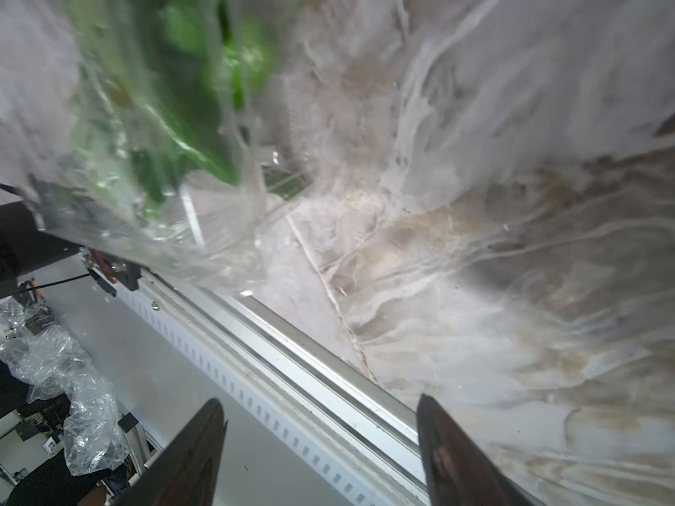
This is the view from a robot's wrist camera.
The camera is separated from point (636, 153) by 8.7 cm.
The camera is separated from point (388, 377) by 16.9 cm.
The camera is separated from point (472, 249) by 11.9 cm.
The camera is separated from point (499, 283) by 11.9 cm.
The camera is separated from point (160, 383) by 37.9 cm.
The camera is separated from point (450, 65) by 9.8 cm.
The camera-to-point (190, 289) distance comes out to 24.1 cm.
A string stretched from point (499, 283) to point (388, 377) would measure 8.4 cm.
